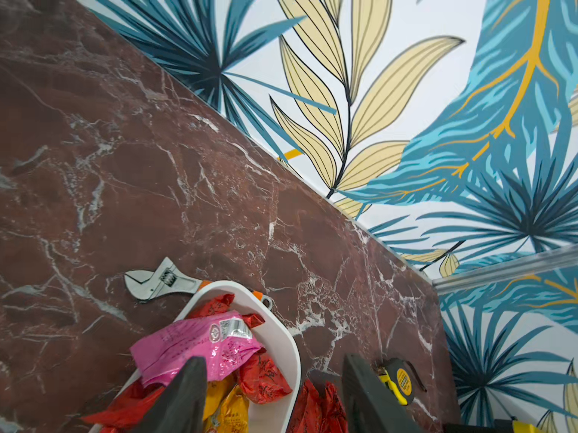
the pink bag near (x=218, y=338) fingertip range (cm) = 15
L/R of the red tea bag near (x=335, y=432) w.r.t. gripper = right
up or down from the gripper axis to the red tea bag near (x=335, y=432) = down
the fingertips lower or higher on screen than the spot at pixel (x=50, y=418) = higher
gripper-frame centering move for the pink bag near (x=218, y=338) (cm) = left: 5; down: 10
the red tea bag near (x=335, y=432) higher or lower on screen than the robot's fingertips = lower
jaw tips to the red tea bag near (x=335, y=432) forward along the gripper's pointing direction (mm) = 124
